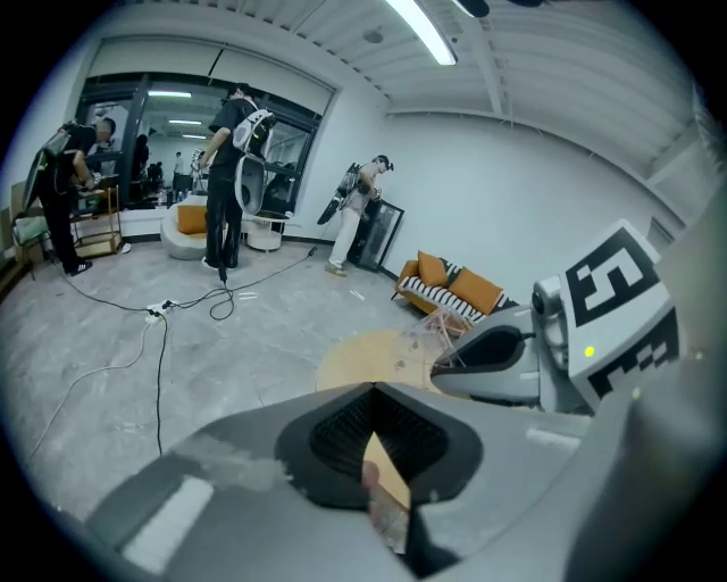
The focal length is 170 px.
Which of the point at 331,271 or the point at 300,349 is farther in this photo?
the point at 331,271

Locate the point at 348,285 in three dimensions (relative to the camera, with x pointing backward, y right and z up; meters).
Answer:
(-1.898, -0.219, 0.113)

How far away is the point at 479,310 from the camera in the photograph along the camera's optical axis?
157.2cm

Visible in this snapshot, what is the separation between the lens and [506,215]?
145.7 cm

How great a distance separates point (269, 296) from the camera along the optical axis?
4.126 ft

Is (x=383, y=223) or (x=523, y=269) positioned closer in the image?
(x=523, y=269)

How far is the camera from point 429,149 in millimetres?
1847

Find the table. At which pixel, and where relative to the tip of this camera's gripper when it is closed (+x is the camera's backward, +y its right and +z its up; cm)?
(364, 358), offset (-39.4, -1.9, -13.7)

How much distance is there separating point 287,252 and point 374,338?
198.5 cm

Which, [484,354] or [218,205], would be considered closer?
[484,354]

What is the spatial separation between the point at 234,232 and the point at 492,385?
178.8 centimetres

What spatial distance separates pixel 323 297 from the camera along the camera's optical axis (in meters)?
1.528

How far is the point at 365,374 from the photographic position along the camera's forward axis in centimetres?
45.3

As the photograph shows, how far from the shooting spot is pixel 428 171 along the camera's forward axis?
1.928 metres

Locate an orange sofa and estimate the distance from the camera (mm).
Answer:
(449, 285), 1834 mm

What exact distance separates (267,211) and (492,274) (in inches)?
114.84

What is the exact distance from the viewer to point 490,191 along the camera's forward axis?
59.53 inches

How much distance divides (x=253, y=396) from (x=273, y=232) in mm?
2067

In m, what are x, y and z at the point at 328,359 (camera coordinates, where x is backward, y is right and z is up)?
(-0.457, -0.109, -0.179)
